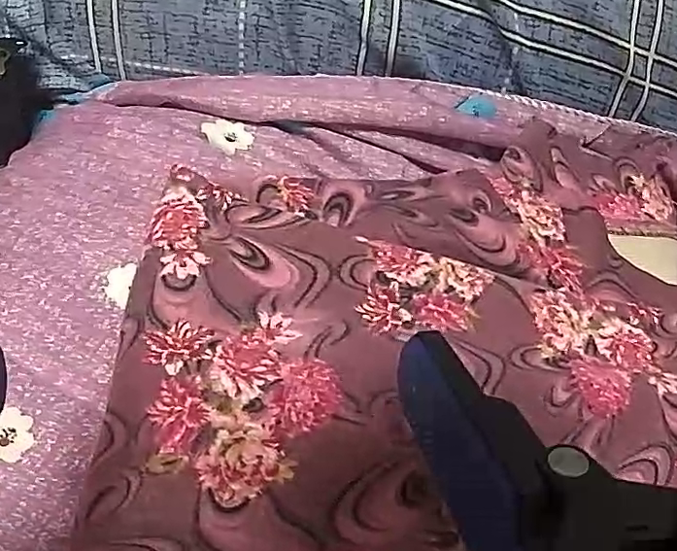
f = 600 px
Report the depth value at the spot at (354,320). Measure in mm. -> 196 mm
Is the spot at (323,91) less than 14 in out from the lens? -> Yep
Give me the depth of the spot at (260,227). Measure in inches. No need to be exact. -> 9 in
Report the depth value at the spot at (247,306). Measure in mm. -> 193 mm
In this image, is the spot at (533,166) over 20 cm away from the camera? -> Yep
